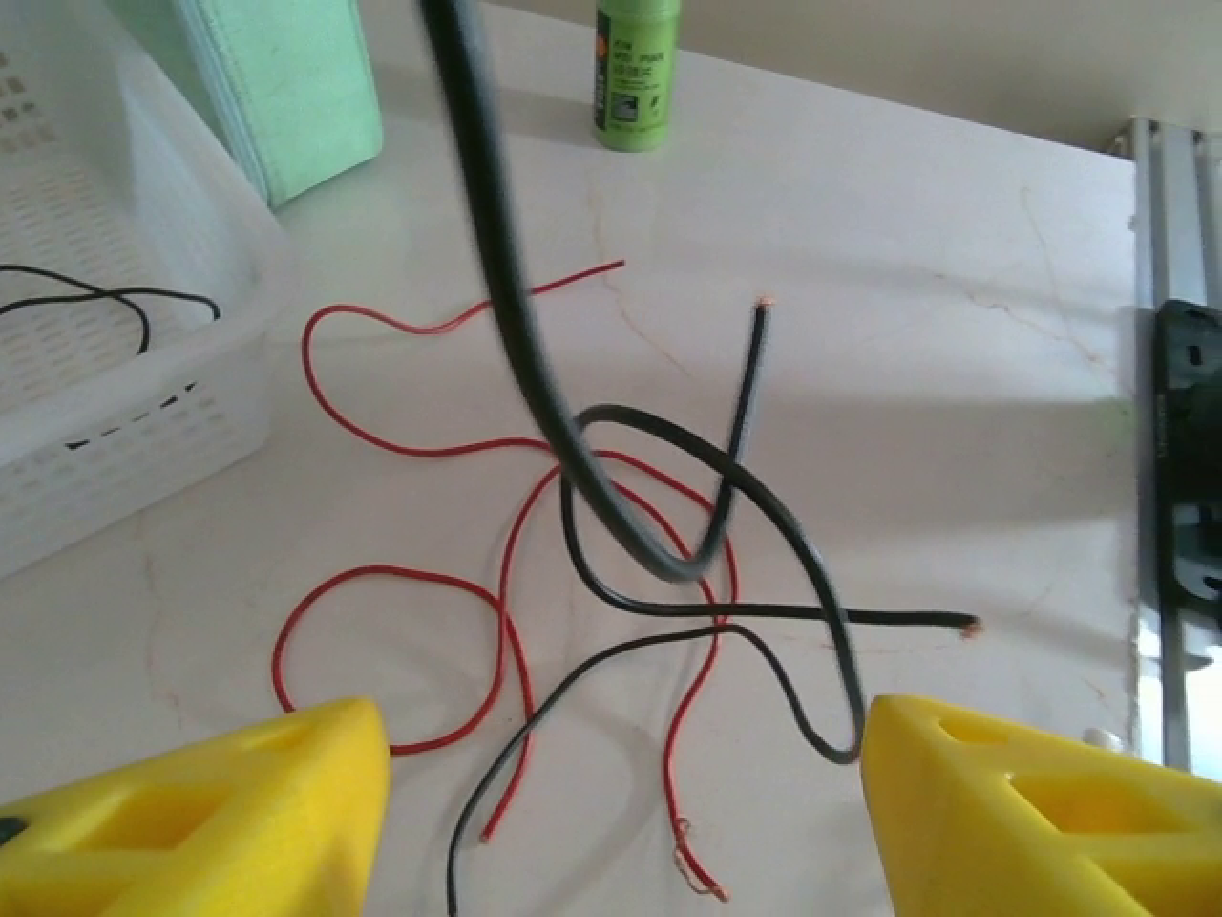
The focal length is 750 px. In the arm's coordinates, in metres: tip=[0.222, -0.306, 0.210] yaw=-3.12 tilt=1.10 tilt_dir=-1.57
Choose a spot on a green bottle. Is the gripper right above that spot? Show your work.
Green bottle: at (636, 73)
Where the gripper would land: (603, 914)
Offset right in the picture ≈ 0.017 m
Offset up in the picture ≈ 0.432 m
Picture right, in the arm's axes = (cos(yaw), sin(yaw)) = (cos(-3.12), sin(-3.12)) = (-1.000, -0.022)
Picture up, in the arm's axes = (-sin(yaw), cos(yaw)) = (0.022, -1.000)
Move = offset right · picture right + offset up · picture up = 0.017 · (-1.000, -0.022) + 0.432 · (0.022, -1.000) = (-0.007, -0.432) m
Goal = tip + move = (0.222, -0.306) + (-0.007, -0.432) = (0.215, -0.738) m
Distance to move = √((-0.007)² + (-0.432)²) = 0.432 m
Lined up (within 0.02 m)? 0.432 ≥ 0.02, so no
